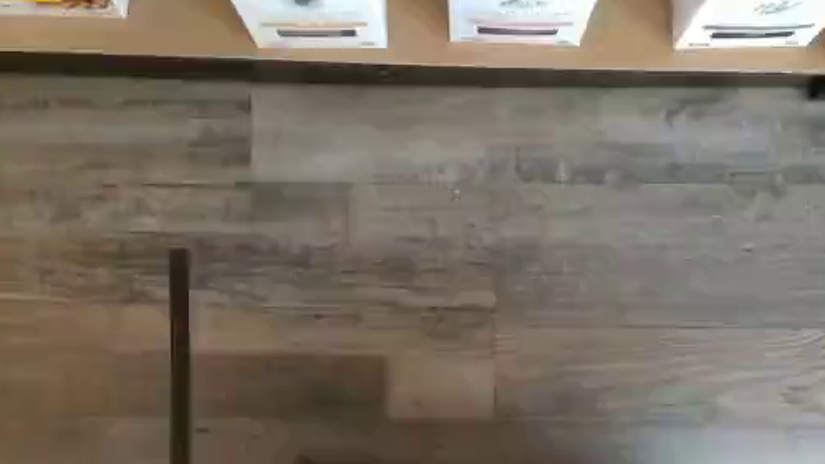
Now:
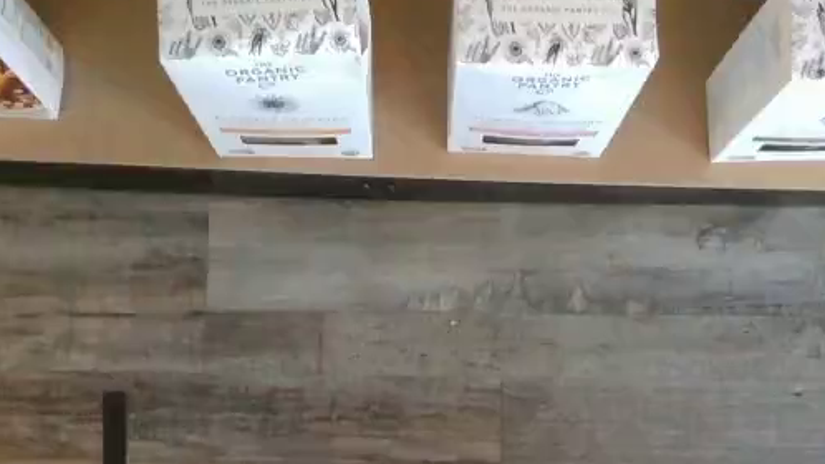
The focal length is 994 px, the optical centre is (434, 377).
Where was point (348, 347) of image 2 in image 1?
[369, 211]
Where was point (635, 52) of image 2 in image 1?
out of view
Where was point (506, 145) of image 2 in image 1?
[497, 35]
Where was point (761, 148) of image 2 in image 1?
[712, 35]
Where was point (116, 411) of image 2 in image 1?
[181, 264]
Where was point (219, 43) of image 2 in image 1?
out of view
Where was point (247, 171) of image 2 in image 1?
[282, 60]
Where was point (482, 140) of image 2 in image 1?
[477, 30]
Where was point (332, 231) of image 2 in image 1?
[355, 112]
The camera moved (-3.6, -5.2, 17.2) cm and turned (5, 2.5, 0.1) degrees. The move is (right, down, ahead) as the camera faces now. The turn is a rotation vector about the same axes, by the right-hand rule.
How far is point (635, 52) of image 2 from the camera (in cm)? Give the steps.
In image 1: out of view, so can't triangulate
Estimated depth: about 59.8 cm
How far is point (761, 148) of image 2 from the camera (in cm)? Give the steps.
In image 1: (712, 35)
Lens distortion: small
With the camera's turn undone = (712, 35) rotated by (-5, -2.5, -0.1) degrees = (659, 132)
Shift in x = 659 - 761 = -102 px
Pixels from centre = 659 - 434 = 225 px
Depth = (focal length * move right - pixels from centre * move ahead) / shift = (994 * (-3.6) - 225 * 17.2) / (-102) = (-3578.4 - 3870) / (-102) = -7448.4 / (-102) = 73.0 cm
